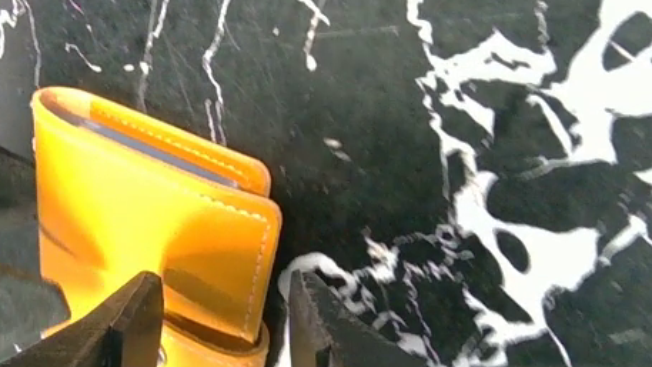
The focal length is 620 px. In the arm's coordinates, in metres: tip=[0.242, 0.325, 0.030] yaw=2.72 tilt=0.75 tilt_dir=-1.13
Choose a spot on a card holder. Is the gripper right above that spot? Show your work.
Card holder: pixel (157, 206)
Where the gripper would land: (222, 284)
Offset right in the image ≈ -0.017 m
Offset up in the image ≈ 0.018 m
Image right, in the arm's axes = (cos(yaw), sin(yaw)) = (cos(2.72), sin(2.72)) = (-0.912, 0.409)
Image up, in the arm's axes = (-sin(yaw), cos(yaw)) = (-0.409, -0.912)
Move = offset right × image right + offset up × image up = -0.017 × (-0.912, 0.409) + 0.018 × (-0.409, -0.912) = (0.008, -0.023) m
Target = tip + move = (0.242, 0.325) + (0.008, -0.023) = (0.250, 0.302) m
Length of the move = √(0.008² + (-0.023)²) = 0.024 m
Lined up (within 0.02 m)? 0.024 ≥ 0.02, so no
